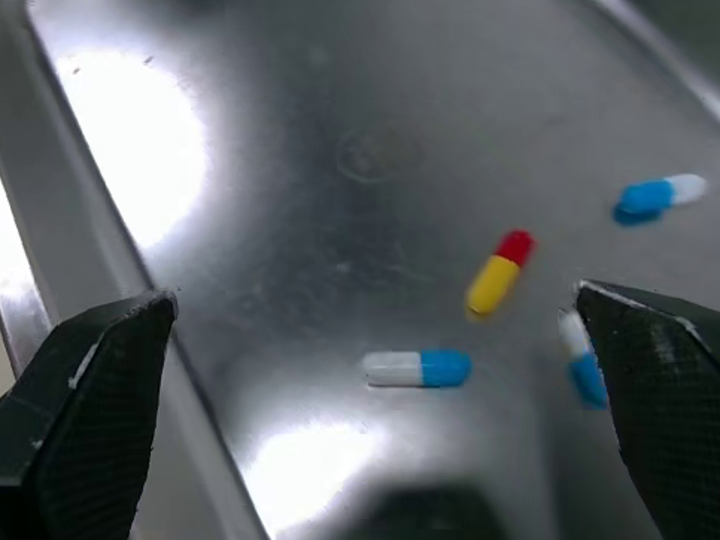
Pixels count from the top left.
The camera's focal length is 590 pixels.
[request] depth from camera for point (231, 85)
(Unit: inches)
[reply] 6.7 in
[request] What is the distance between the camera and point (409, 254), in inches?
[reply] 5.7 in
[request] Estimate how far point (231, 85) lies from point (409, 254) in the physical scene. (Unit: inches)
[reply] 3.0 in
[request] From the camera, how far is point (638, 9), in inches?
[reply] 6.9 in
